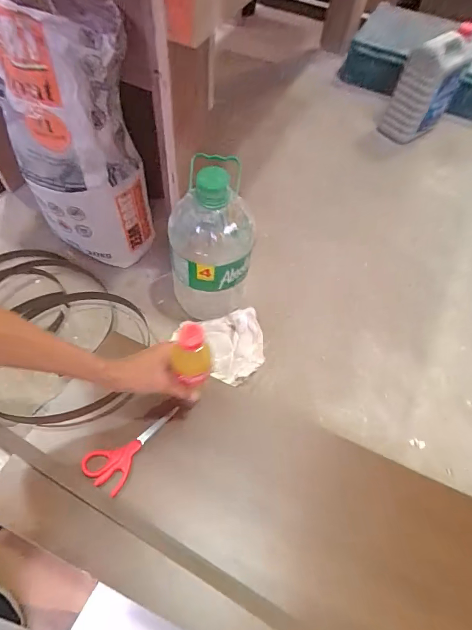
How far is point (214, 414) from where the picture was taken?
580 millimetres

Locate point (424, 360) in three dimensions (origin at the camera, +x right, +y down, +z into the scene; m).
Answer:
(0.375, 0.093, 0.732)

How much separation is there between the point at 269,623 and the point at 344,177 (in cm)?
104.7

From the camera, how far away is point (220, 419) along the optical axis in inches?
22.76

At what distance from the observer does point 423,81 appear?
100.2 cm

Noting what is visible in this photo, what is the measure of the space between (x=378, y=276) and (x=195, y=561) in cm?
68.7

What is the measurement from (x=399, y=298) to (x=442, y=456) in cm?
33.4

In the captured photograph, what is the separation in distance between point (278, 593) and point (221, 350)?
39.7cm

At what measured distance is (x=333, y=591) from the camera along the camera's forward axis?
1.485ft

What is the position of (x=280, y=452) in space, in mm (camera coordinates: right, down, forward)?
(70, 221, 559)

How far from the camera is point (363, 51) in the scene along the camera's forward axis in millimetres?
1255

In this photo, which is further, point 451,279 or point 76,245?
point 451,279

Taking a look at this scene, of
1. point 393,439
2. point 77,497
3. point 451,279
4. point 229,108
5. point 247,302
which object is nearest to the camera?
point 77,497

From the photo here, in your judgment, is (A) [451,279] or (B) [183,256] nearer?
(B) [183,256]

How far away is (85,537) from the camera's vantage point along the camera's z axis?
1.466 ft

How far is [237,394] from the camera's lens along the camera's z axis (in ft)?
1.991

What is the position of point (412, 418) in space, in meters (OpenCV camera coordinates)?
(0.325, 0.195, 0.670)

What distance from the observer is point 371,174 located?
3.552ft

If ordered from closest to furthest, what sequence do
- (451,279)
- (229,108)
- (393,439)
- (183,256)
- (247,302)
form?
(183,256) < (393,439) < (247,302) < (451,279) < (229,108)

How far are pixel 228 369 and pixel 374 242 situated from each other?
49.8 cm

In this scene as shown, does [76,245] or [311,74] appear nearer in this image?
[76,245]

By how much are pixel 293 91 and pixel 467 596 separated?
1.334 m

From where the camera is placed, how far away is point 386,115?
3.669 ft
